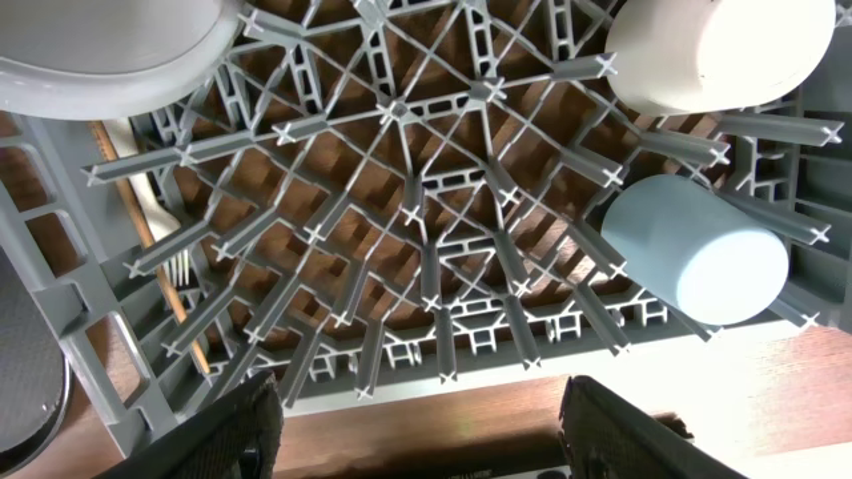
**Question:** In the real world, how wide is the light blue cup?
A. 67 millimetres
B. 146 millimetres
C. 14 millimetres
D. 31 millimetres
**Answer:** A

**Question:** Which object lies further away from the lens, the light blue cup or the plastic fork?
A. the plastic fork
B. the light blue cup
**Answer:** A

